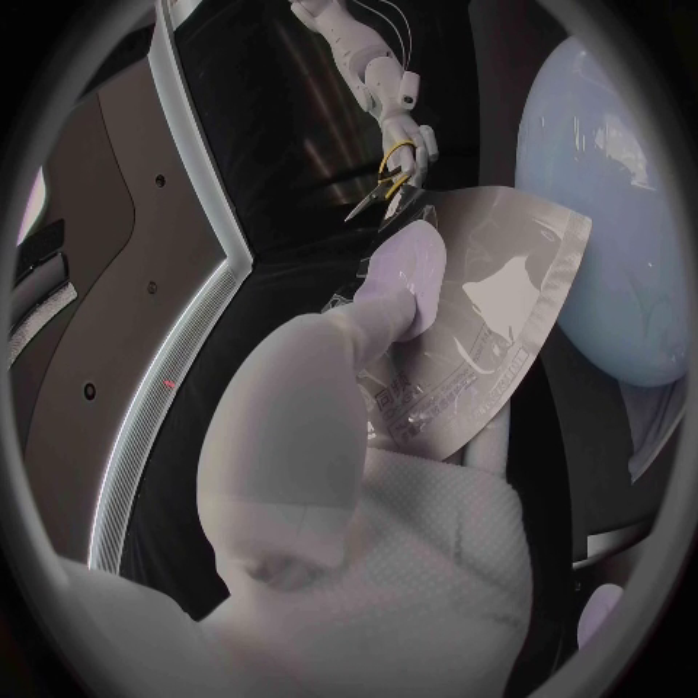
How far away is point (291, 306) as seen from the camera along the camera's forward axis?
112.3 centimetres

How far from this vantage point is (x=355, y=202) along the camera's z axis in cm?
114.8

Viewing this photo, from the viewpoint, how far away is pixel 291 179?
109.3 cm

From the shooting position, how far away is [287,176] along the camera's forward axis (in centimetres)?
108.1

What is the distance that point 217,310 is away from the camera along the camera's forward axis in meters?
1.267

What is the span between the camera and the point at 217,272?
1.252 m

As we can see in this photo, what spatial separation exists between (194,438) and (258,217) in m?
1.326

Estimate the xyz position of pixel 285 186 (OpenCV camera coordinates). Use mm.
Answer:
(-441, -890, 1134)

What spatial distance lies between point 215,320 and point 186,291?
0.278 metres

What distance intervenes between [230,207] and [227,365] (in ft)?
3.441

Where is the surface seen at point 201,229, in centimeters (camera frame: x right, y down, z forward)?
(-106.7, -69.1, 107.5)

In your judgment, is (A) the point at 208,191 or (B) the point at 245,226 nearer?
(A) the point at 208,191

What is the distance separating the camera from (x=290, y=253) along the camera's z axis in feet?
4.837

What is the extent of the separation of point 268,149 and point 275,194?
0.886 ft

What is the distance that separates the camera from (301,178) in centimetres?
108.1

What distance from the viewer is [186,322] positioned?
105.3cm

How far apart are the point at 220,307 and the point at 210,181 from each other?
0.784 meters

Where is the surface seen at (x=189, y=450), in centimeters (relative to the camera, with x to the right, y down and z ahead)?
(-83.1, 41.9, 76.8)

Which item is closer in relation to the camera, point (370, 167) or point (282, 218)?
point (370, 167)

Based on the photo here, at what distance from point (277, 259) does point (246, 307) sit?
1.487ft

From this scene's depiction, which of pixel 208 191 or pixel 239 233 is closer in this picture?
pixel 208 191
